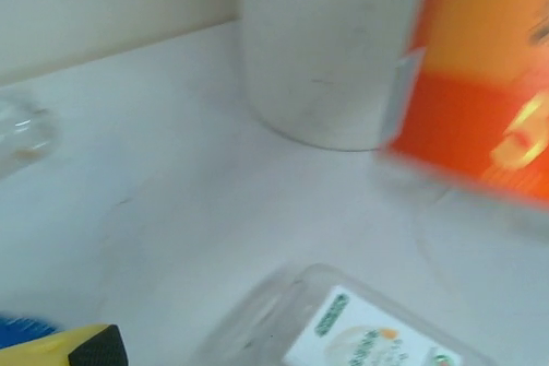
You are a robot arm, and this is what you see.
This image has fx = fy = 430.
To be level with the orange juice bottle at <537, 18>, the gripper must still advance 0.03 m.
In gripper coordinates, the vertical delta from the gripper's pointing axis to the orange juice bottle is 0.06 m up.
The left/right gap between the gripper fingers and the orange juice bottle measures 0.04 m to the right.
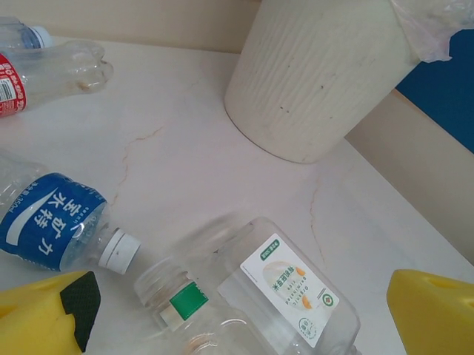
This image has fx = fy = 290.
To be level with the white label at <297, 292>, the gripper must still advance 0.12 m.
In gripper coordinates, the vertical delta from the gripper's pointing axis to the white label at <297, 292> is 0.13 m down.
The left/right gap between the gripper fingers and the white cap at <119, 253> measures 0.09 m to the left.
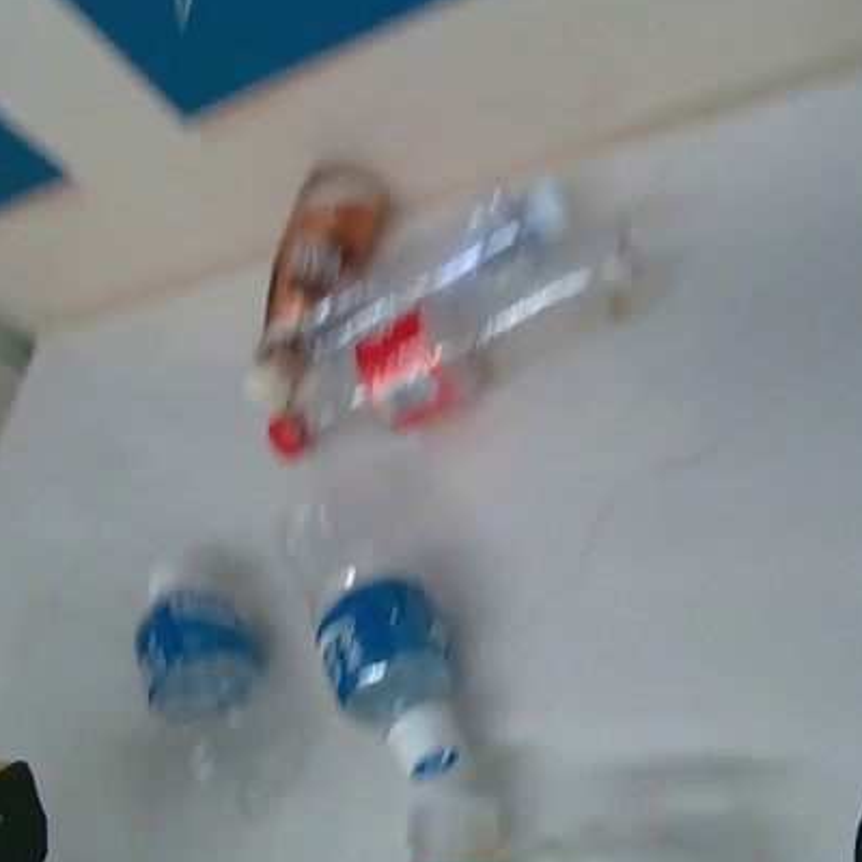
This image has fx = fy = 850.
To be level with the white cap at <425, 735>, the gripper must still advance 0.22 m.
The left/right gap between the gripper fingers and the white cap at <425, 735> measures 0.01 m to the left.
